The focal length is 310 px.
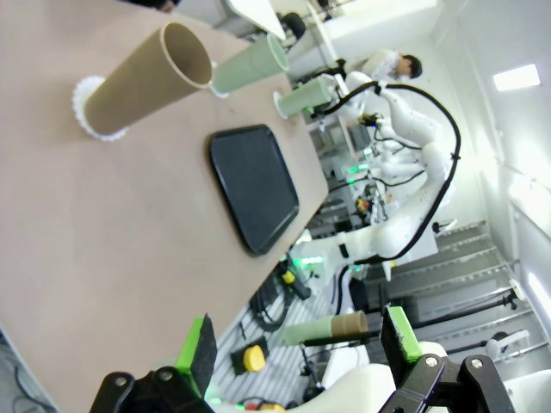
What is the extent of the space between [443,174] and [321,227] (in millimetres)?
1826

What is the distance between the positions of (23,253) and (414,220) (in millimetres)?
1067

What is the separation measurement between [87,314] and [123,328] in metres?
0.051

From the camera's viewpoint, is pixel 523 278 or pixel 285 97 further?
pixel 523 278

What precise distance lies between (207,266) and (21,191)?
30.6 cm

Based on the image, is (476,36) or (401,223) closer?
(401,223)

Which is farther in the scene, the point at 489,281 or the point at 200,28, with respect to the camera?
the point at 489,281

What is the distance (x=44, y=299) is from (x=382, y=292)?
3782 mm

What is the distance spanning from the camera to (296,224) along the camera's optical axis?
0.861 m

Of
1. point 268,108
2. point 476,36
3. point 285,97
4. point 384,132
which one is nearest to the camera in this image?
point 268,108

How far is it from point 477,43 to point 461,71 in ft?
2.808

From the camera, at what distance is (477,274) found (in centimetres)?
387.2

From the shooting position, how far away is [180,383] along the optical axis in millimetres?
89

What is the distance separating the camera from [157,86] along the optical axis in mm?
290

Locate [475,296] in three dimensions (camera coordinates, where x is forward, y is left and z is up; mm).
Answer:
(3556, -2721, -1149)

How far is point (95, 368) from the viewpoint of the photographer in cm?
26.9

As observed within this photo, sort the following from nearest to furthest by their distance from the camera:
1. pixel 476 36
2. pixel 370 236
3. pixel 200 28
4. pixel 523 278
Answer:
1. pixel 200 28
2. pixel 370 236
3. pixel 476 36
4. pixel 523 278

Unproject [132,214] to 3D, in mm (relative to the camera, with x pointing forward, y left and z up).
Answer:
(380, 185, -4)

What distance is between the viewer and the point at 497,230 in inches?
161.40

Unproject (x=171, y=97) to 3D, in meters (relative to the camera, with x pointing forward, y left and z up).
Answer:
(0.311, 0.111, 0.123)

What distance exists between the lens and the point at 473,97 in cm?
357.2

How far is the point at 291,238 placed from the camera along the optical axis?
2.637 ft

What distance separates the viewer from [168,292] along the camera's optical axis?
0.401 metres
